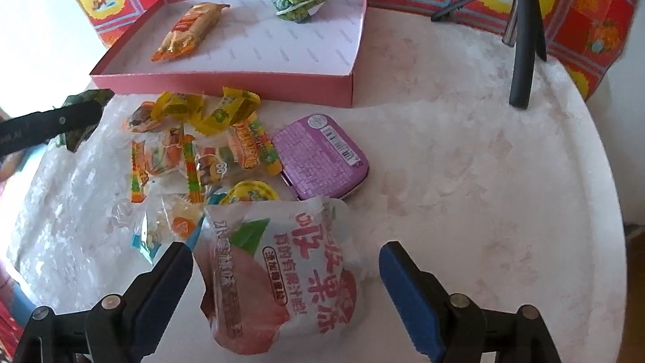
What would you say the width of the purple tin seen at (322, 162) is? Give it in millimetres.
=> 47 millimetres
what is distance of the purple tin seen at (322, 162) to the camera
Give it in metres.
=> 0.158 metres
